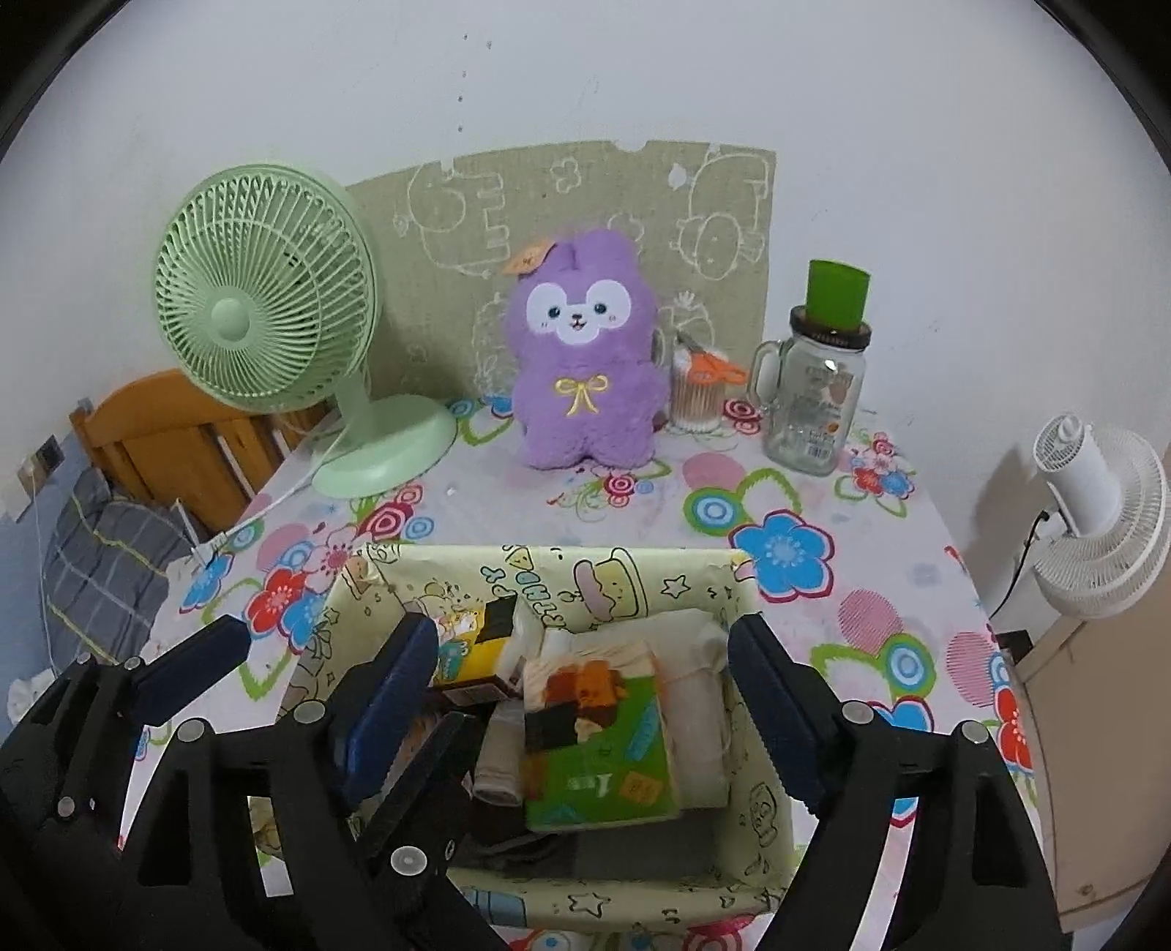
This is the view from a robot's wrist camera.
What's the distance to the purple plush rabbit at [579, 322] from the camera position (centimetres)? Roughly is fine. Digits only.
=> 36
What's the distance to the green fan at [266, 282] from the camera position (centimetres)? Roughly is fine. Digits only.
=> 22
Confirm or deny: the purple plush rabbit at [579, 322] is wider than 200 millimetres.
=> No
